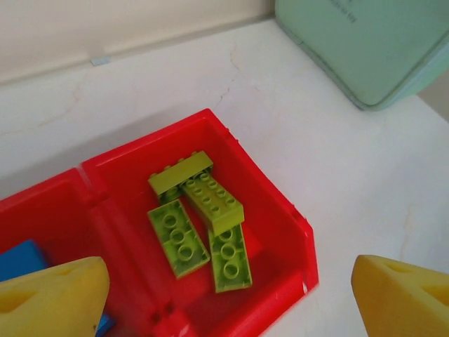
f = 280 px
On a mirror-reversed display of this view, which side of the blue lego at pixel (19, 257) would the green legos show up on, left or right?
left
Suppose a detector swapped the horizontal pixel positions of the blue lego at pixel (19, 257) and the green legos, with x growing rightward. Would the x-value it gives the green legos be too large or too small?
too small
